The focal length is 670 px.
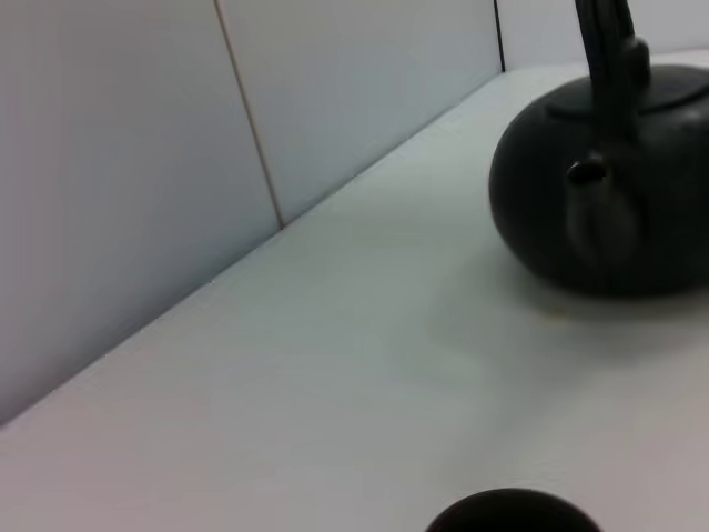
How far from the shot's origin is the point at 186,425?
1.021 ft

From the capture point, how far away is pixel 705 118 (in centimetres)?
28.1

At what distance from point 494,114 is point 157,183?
349 mm

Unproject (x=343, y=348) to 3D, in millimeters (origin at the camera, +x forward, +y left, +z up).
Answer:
(339, 6, -41)

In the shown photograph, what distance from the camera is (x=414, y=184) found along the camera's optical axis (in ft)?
1.718

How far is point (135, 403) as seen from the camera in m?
0.338

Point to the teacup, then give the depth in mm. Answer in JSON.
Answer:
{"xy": [509, 515], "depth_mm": 194}

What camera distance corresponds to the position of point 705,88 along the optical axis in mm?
291

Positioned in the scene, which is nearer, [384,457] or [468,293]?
[384,457]

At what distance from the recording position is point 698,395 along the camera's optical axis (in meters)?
0.254

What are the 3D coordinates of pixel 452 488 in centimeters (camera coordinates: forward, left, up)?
(24.1, -3.5, -7.9)

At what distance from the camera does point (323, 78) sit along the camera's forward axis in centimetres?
52.4

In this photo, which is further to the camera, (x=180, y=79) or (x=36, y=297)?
(x=180, y=79)

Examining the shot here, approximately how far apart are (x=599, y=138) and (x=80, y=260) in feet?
0.909

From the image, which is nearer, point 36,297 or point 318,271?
point 36,297

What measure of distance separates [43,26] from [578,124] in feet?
0.880

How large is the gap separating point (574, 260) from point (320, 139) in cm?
27.9

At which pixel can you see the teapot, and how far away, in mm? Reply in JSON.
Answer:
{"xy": [604, 203], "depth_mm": 254}

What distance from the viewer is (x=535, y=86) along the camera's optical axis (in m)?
0.692
